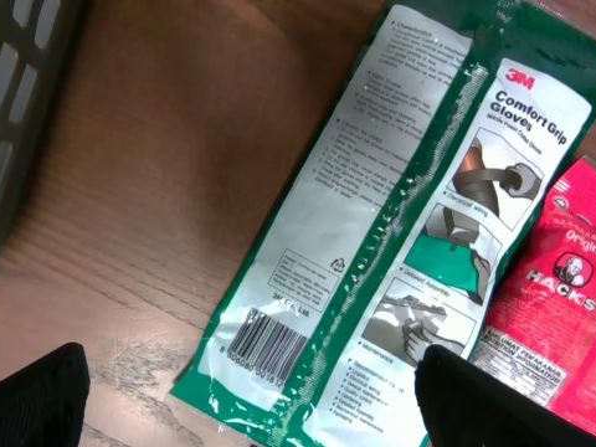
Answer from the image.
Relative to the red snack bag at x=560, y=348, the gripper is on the left.
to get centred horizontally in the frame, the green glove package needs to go left.
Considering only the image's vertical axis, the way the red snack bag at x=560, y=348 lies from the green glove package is down.
